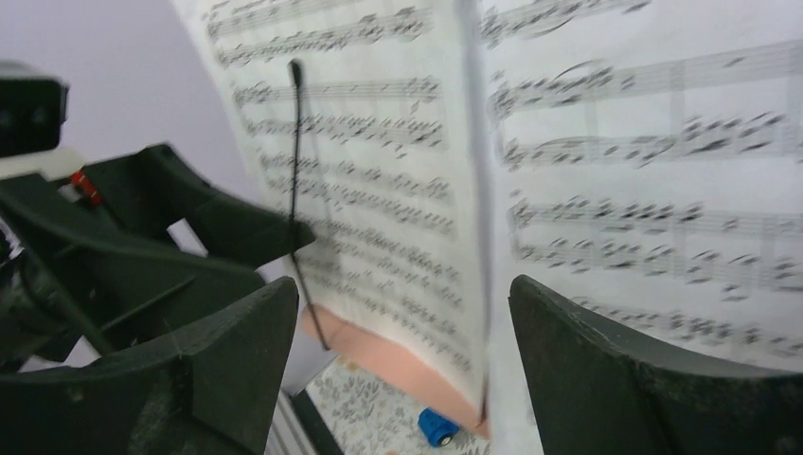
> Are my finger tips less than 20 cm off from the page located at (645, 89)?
Yep
